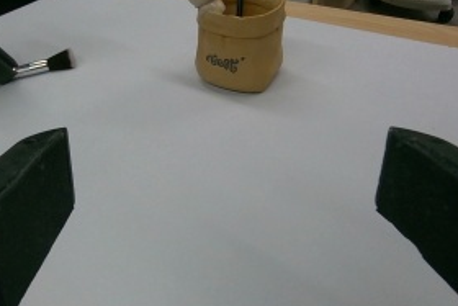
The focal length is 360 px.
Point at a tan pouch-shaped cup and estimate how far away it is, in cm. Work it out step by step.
Location: (239, 41)
Edges: (199, 35), (280, 41)
Size in the image = sqrt((280 - 199)^2 + (41 - 35)^2) = 81 px
True size ≈ 7.2 cm
Depth = focal length * true size / size in the image = 360 * 7.2 / 81 = 32.0 cm
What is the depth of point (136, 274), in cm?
20.9
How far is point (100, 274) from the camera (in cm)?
21.1
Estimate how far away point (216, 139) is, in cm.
29.1
